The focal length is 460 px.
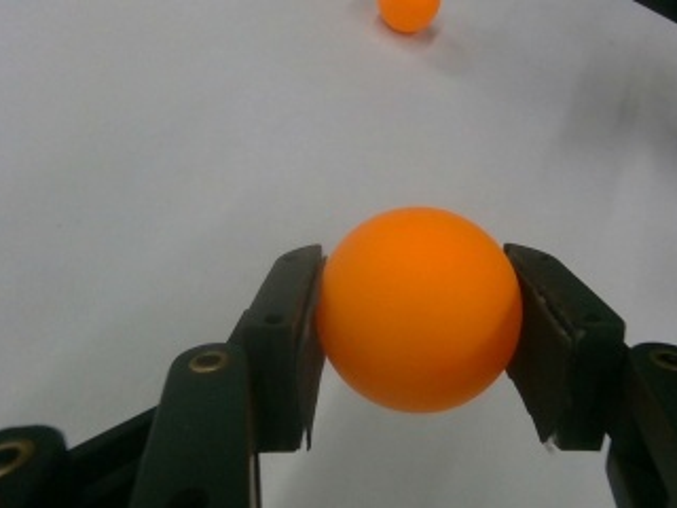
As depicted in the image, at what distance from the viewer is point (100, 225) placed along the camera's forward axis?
0.19 m

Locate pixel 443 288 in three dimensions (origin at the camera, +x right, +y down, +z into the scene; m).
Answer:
(0.016, 0.005, 0.068)

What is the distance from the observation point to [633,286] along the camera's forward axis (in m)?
0.22

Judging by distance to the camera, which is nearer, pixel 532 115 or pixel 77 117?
pixel 77 117

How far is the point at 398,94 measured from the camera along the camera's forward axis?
26.5 centimetres

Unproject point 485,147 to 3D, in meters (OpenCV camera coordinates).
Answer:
(0.083, -0.060, 0.254)

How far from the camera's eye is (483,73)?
0.951ft

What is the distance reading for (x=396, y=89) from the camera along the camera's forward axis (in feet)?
0.88

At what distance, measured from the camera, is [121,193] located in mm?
201

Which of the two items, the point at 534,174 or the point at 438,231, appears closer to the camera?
the point at 438,231

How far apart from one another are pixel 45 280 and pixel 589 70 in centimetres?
34.5

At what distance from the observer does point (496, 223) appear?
228mm

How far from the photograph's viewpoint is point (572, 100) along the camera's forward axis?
0.29 meters

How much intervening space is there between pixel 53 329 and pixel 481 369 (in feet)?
0.52

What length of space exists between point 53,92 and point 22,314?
4.46 inches

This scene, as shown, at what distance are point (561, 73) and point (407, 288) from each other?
1.002 ft

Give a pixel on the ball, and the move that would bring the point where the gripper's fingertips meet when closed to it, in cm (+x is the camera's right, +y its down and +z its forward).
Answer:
(417, 307), offset (-0.5, 0.0, -4.5)

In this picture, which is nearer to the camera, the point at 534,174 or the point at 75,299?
the point at 75,299
